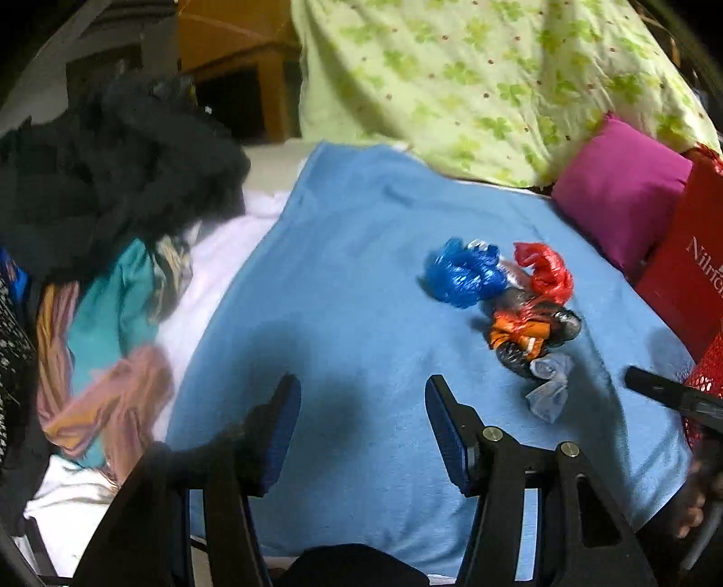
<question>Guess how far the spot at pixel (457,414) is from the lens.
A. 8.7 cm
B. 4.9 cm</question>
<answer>A</answer>
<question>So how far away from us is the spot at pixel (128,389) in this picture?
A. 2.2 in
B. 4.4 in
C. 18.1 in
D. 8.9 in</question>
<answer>D</answer>
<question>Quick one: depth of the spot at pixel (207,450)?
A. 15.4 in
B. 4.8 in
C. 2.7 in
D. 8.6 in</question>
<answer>C</answer>
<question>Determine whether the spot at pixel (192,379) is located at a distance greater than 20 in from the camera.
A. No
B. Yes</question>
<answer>A</answer>
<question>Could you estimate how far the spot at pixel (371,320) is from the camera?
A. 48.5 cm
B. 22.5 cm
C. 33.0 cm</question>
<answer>C</answer>
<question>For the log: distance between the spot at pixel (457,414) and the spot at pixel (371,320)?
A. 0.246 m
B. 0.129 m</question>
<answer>A</answer>
